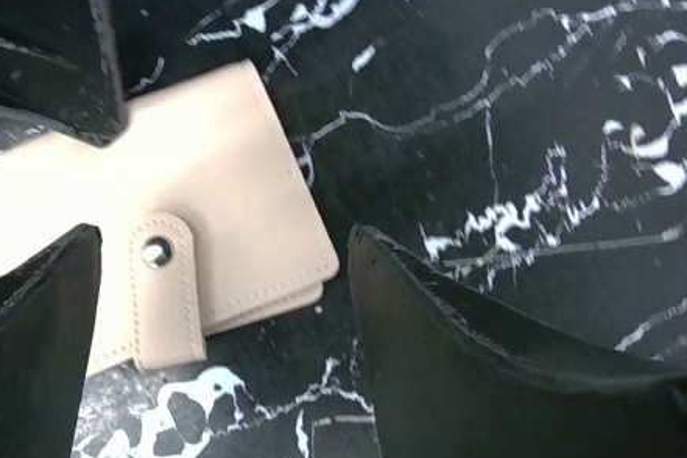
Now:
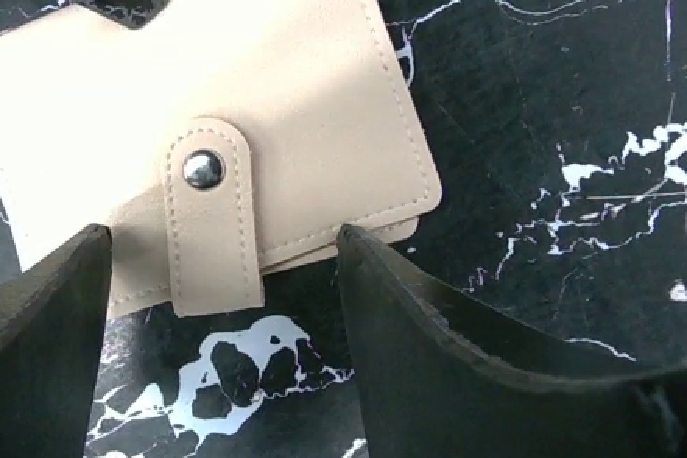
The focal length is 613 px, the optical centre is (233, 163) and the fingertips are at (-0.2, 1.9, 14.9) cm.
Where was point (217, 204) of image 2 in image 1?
[168, 279]
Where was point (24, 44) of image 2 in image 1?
[17, 163]
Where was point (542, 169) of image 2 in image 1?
[410, 242]
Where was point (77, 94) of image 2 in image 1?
[59, 200]
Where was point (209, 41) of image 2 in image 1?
[159, 158]
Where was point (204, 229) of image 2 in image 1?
[159, 299]
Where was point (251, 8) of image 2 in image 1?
[190, 133]
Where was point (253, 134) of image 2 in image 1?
[194, 224]
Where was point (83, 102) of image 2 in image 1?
[64, 206]
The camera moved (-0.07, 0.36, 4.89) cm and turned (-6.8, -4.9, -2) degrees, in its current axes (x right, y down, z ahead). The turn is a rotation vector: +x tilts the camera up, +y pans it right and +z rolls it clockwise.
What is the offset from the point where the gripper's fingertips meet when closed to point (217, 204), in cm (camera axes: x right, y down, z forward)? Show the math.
In image 1: (168, 279)
Lens distortion: small
Without the rotation = (168, 279) rotated by (6.8, 4.9, 2) degrees = (219, 203)
Disparity in x = 219 - 217 = 2 px, too small to triangulate
Depth ~ 14.3 cm
Right of the camera = (x - centre x) * depth / focal length = (217 - 233) * 14.3 / 613 = -0.4 cm
Down from the camera = (y - centre y) * depth / focal length = (204 - 163) * 14.3 / 613 = 1.0 cm
Offset = (right, down, depth) - fingertips = (-0.4, 1.0, 14.3) - (-0.2, 1.9, 14.9) = (-0.2, -0.9, -0.6) cm
Would the fingertips close on that exact spot? maybe
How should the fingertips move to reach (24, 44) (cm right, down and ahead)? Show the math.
In image 1: (17, 163)
Lens distortion: small
Without the rotation = (17, 163) rotated by (6.8, 4.9, 2) degrees = (74, 84)
Disparity in x = 74 - 24 = 50 px
Pixels from centre = 74 - 233 = -159 px
Depth = (focal length * move right - pixels from centre * move ahead) / disparity = (613 * (-0.07) - (-159) * 4.89) / 50 = (-42.91 - (-777.51)) / 50 = 734.6 / 50 = 14.7 cm
Right of the camera = (x - centre x) * depth / focal length = (24 - 233) * 14.7 / 613 = -5.0 cm
Down from the camera = (y - centre y) * depth / focal length = (44 - 163) * 14.7 / 613 = -2.9 cm
Offset = (right, down, depth) - fingertips = (-5.0, -2.9, 14.7) - (-0.2, 1.9, 14.9) = (-4.8, -4.8, -0.2) cm
Would the fingertips close on that exact spot? no
